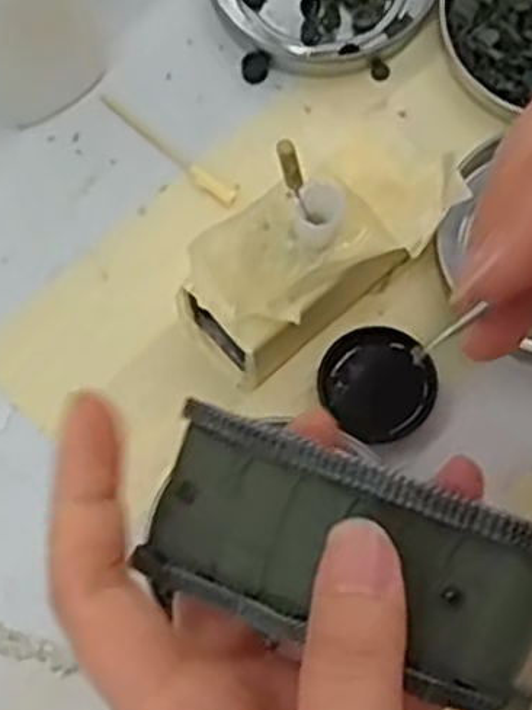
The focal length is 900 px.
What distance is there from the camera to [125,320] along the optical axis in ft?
0.972

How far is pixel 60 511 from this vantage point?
0.193 meters

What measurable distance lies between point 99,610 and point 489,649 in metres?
0.085

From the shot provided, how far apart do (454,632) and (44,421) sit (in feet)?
0.493

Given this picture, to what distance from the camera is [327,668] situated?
6.56 inches

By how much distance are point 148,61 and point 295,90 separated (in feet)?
0.169

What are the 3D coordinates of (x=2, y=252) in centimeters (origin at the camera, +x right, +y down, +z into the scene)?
(-8.6, -3.2, 30.3)

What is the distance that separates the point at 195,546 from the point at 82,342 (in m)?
0.107

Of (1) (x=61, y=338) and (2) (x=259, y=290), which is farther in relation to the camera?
(1) (x=61, y=338)

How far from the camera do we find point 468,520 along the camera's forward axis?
0.615ft

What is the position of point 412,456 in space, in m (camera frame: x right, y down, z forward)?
(0.045, 0.032, 0.279)

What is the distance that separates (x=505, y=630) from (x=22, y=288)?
0.188 metres

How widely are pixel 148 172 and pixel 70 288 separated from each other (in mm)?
48

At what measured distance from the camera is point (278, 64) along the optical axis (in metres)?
0.325

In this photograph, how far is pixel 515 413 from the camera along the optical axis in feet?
0.930

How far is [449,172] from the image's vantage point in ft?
0.900

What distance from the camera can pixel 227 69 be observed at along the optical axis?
32.6cm

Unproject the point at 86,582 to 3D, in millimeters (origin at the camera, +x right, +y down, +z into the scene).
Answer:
(-39, 49, 189)

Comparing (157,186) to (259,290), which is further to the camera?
(157,186)

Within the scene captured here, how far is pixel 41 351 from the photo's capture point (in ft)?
0.953
